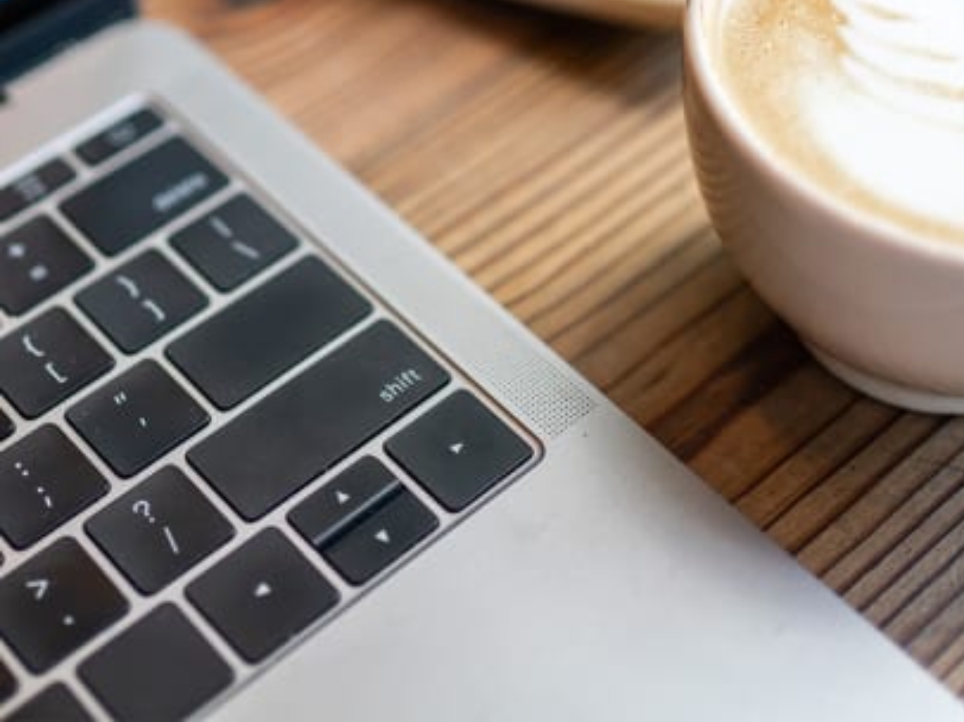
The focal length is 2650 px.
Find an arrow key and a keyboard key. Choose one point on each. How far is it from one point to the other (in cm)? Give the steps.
Arrow key: at (262, 594), depth: about 39.4 cm
Keyboard key: at (316, 419), depth: about 41.6 cm
Offset across the image: about 2.3 cm
Depth offset = 41.6 - 39.4 = 2.2 cm
Straight-line distance = sqrt(offset across the image^2 + depth offset^2) = sqrt(2.3^2 + 2.2^2) = 3.2 cm
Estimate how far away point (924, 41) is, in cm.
41.4
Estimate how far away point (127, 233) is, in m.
0.45
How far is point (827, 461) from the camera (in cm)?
42.5
